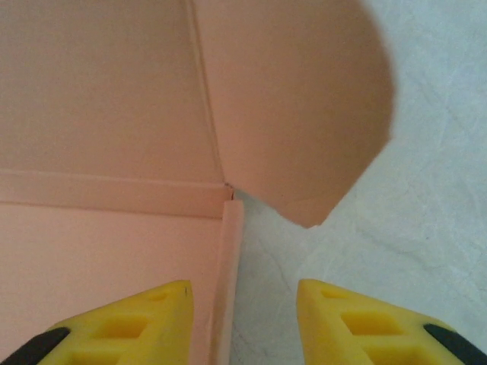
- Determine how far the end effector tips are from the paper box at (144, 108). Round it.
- 6 centimeters
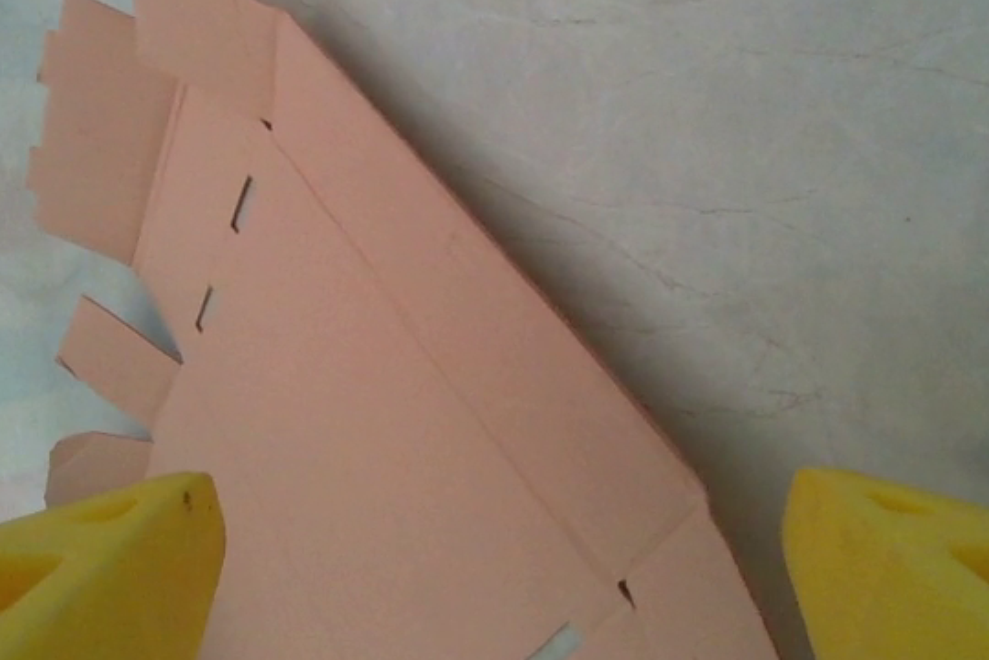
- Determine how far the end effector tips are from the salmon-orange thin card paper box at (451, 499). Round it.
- 8 centimeters
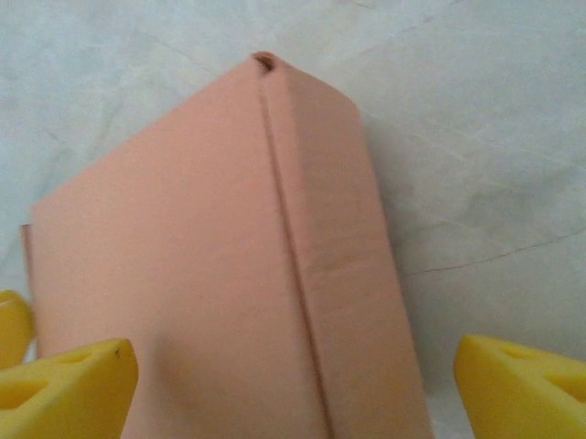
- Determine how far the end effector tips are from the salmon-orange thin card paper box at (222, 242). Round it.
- 3 centimeters
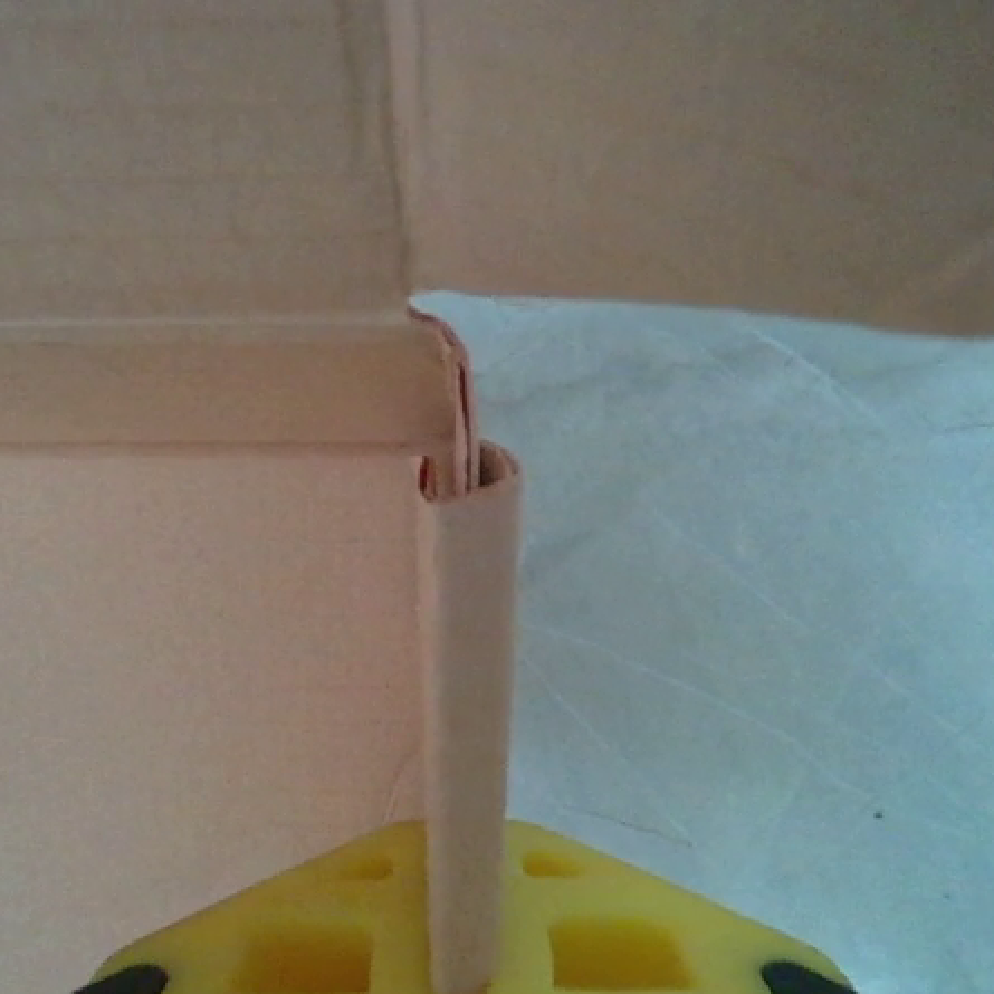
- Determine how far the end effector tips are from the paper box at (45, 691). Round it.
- 5 centimeters
